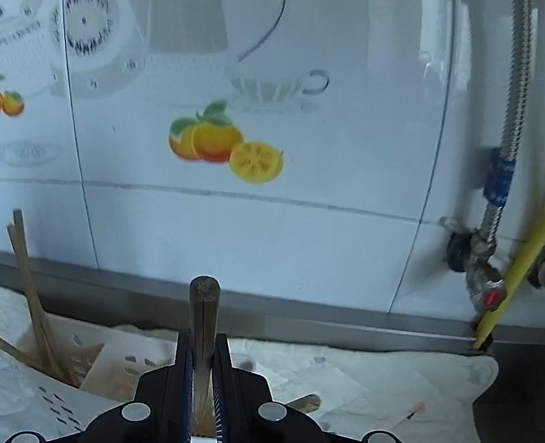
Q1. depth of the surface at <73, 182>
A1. 0.325 m.

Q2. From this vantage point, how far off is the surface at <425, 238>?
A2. 0.318 m.

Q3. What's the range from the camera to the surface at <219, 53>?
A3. 0.260 m.

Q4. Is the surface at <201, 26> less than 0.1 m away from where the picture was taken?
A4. Nope.

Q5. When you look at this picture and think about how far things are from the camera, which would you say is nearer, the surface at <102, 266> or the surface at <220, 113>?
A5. The surface at <220, 113>.

